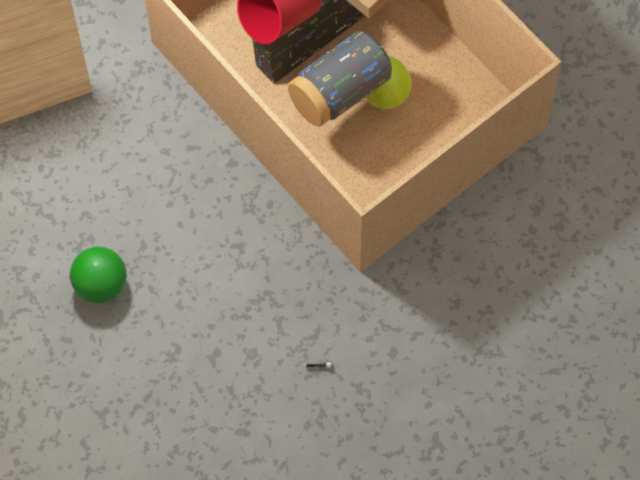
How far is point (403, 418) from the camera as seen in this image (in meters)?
2.479

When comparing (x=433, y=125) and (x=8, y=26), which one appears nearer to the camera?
(x=8, y=26)

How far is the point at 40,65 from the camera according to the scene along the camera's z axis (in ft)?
8.304

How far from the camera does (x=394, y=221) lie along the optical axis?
248.9 centimetres

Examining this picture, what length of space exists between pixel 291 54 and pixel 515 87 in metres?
0.275

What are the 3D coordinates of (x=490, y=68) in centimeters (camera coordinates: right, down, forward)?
(21.0, -21.1, 263.8)

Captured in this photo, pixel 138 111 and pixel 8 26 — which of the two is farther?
pixel 138 111

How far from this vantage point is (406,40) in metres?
2.662

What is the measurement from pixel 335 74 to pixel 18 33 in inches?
14.47

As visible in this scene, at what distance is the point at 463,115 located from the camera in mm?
2622

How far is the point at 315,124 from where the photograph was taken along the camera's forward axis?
2.523 meters

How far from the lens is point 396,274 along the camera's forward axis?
8.356ft

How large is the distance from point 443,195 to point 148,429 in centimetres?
44.4

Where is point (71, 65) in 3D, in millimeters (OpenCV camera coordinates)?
(-296, -208, 2559)

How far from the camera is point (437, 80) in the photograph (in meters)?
2.641

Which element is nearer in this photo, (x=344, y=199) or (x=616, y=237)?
(x=344, y=199)

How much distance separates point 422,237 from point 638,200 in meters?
0.265
